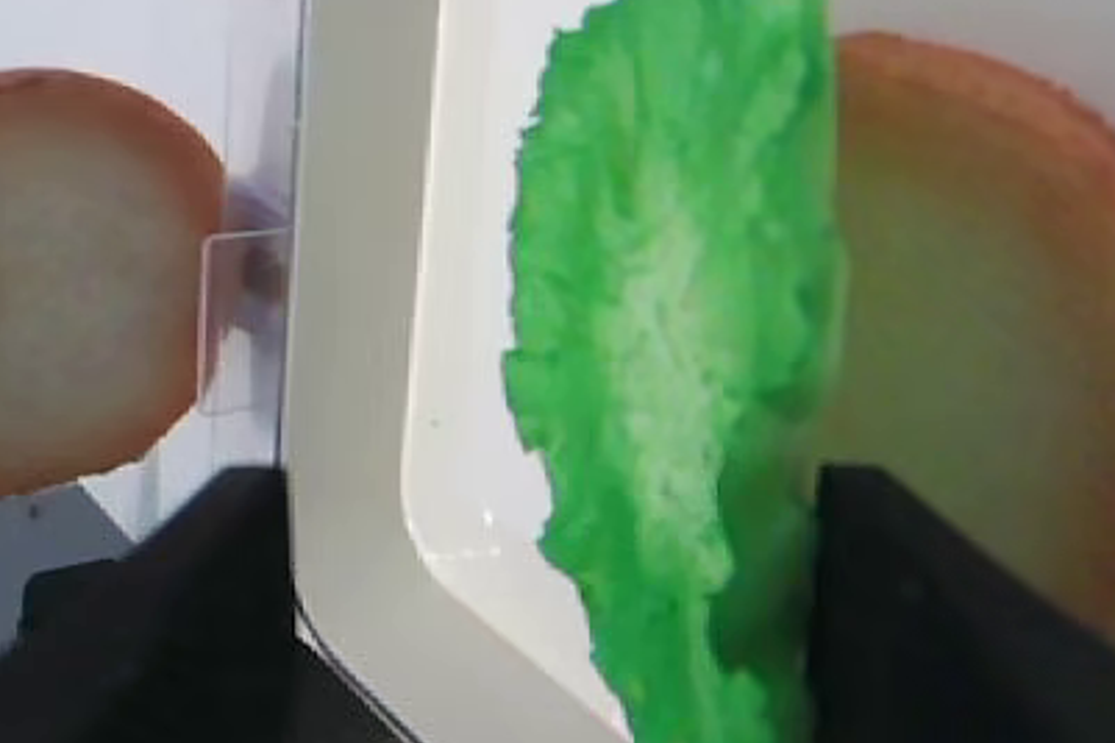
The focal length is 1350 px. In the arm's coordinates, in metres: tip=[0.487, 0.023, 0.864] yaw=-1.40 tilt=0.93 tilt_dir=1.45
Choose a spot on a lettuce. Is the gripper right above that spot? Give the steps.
Lettuce: at (677, 246)
Going straight down, the gripper lands at: (643, 527)
Gap right in the picture: about 0.000 m
Gap up in the picture: about 0.026 m
Picture right, in the arm's axes = (cos(yaw), sin(yaw)) = (cos(-1.40), sin(-1.40)) = (0.170, -0.985)
Picture up, in the arm's axes = (-sin(yaw), cos(yaw)) = (0.985, 0.170)
Move = gap right * picture right + gap up * picture up = 0.000 * (0.170, -0.985) + 0.026 * (0.985, 0.170) = (0.026, 0.004) m
Goal = tip + move = (0.487, 0.023) + (0.026, 0.004) = (0.513, 0.027) m
Length of the move = sqrt(0.026^2 + 0.004^2) = 0.026 m
Lined up (within 0.02 m)? 0.026 >= 0.02, so no
